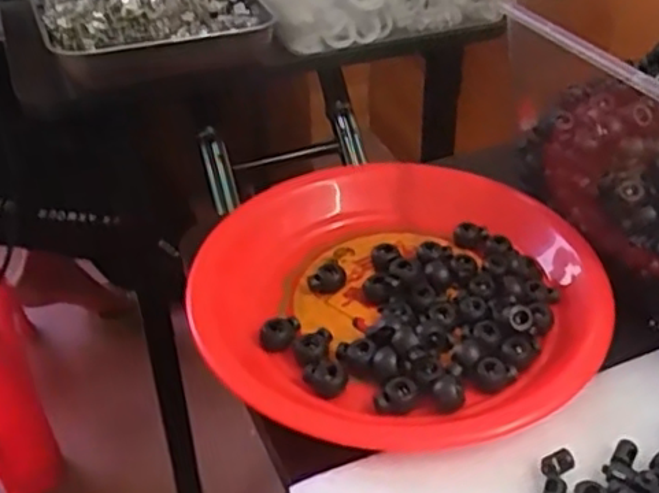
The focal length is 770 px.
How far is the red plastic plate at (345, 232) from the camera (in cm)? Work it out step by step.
Endpoints: (186, 307), (615, 307)
Physical size ~ 24.9 cm
Apparent size = 615 - 186 = 429 px
Depth = focal length * physical size / apparent size = 770 * 24.9 / 429 = 44.7 cm
